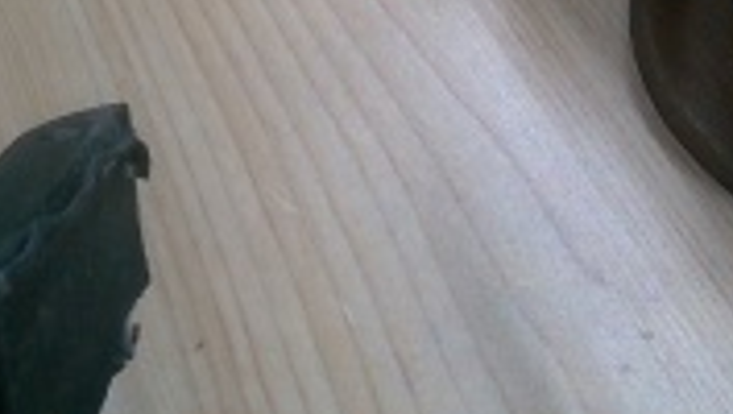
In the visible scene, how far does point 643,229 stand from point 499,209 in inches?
1.17

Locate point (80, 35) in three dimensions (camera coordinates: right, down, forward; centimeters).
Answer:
(-7.0, -4.2, 21.7)

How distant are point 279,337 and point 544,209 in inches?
2.37

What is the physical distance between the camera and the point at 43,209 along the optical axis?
0.246 feet

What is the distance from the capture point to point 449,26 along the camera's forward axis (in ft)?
0.679

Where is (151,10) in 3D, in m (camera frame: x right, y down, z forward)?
(-0.053, -0.048, 0.217)

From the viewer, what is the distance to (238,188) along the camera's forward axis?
0.648 feet

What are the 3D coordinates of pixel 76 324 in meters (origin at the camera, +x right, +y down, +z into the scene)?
(-0.025, 0.010, 0.079)

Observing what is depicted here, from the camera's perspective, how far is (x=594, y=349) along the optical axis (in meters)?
0.177

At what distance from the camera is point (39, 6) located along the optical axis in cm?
22.2

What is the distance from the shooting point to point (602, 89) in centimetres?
19.7

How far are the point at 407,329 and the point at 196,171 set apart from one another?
5.8 centimetres

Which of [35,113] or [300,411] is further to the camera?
[35,113]

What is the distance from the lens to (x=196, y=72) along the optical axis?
21.0cm

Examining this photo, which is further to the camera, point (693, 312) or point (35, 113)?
point (35, 113)

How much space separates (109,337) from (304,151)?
114 mm

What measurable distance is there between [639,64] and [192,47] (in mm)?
103

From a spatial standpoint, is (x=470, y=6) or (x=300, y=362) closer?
(x=300, y=362)

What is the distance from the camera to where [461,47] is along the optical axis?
0.205m

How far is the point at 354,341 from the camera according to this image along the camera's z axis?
18.2cm

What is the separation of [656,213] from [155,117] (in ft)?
0.367
